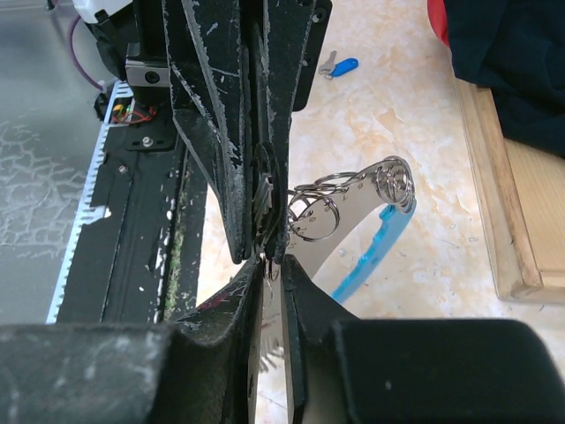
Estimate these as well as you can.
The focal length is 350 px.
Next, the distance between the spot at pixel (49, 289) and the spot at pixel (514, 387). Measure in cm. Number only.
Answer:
47.4
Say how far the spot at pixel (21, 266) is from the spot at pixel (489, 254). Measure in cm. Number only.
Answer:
54.2
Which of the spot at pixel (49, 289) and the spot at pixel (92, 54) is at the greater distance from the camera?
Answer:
spot at pixel (92, 54)
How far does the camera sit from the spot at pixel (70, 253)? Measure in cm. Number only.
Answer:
41.5
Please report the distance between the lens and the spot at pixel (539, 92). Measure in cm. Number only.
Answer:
39.2
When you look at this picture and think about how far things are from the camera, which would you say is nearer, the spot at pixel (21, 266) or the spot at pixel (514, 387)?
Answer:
spot at pixel (514, 387)
